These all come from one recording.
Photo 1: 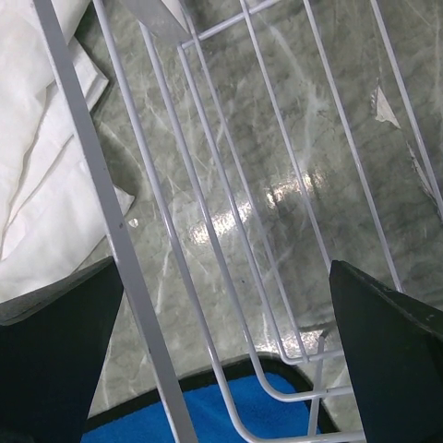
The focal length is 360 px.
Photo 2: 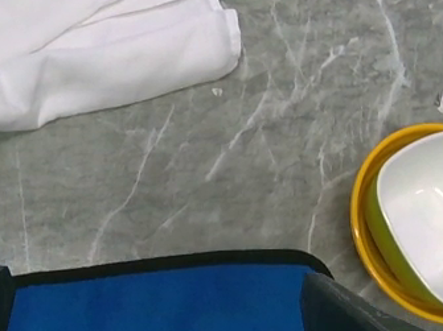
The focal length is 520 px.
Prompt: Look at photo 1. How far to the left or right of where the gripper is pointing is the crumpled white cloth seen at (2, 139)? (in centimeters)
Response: left by 16.5 cm

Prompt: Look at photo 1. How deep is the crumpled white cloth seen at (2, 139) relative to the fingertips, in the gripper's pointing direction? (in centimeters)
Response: 12.4 cm

